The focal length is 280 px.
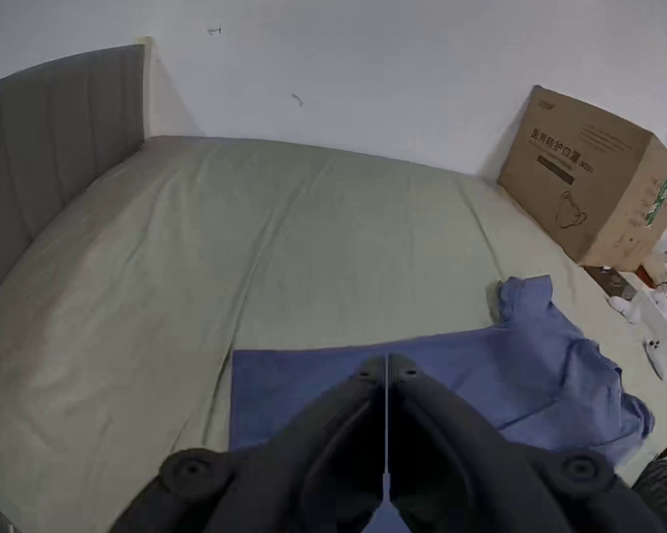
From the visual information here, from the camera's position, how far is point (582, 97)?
76.8cm

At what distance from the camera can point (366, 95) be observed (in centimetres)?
86.5

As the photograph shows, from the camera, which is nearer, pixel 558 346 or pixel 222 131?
pixel 558 346

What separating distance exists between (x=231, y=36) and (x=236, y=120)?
0.31 metres

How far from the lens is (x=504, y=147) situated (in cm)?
98.8

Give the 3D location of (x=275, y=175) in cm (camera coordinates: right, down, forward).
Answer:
(-16.3, -24.2, 73.2)

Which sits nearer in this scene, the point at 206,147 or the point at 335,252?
the point at 335,252

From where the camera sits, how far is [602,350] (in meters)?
0.40

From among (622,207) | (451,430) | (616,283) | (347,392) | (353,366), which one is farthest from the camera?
(616,283)

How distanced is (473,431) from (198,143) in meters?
1.06

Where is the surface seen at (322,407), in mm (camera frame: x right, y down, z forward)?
(-5, 43, 79)

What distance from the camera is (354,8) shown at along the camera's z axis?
2.136 ft

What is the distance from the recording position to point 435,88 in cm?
83.9

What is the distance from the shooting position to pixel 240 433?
0.27m

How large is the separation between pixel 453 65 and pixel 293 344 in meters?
1.04

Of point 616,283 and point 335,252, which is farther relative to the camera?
point 616,283

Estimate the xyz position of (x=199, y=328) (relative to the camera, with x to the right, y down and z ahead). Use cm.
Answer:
(-18.6, 8.6, 36.1)

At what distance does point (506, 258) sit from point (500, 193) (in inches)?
20.97

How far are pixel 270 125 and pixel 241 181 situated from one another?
375mm

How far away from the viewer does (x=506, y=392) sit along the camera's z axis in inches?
13.03

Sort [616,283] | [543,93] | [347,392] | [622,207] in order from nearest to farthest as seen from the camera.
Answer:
[347,392]
[622,207]
[616,283]
[543,93]

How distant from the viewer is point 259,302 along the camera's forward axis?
412 millimetres

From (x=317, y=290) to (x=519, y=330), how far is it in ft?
1.19
